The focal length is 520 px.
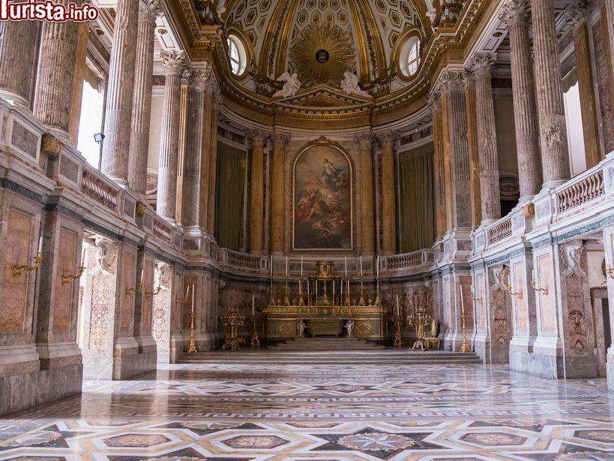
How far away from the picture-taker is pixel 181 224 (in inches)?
688

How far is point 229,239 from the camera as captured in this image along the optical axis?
75.7 ft

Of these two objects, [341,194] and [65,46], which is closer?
[65,46]

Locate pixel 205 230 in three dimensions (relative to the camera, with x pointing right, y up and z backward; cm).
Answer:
(-358, -2, -1825)

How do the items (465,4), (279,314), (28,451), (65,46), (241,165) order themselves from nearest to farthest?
(28,451) → (65,46) → (465,4) → (279,314) → (241,165)

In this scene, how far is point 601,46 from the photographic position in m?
14.2

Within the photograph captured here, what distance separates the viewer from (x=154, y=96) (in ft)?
71.5

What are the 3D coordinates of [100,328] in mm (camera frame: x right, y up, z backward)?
(-4510, -2136, -11358)

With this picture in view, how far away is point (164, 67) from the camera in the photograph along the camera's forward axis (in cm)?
1856

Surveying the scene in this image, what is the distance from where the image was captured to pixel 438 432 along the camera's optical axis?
567 centimetres

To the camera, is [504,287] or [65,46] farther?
[504,287]

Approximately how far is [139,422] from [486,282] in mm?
12221

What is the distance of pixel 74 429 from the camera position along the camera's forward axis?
19.4 ft

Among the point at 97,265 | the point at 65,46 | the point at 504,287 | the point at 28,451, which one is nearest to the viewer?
the point at 28,451

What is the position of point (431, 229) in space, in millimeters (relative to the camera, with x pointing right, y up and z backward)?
(5424, 47, -22394)

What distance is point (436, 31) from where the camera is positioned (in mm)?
18645

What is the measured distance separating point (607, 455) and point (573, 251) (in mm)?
7478

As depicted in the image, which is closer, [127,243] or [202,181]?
[127,243]

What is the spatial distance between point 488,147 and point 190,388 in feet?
39.8

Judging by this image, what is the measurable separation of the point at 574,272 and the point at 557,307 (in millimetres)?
860

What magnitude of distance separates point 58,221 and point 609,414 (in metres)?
8.80

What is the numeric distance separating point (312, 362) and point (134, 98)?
29.3 feet

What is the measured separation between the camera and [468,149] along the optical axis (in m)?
18.0
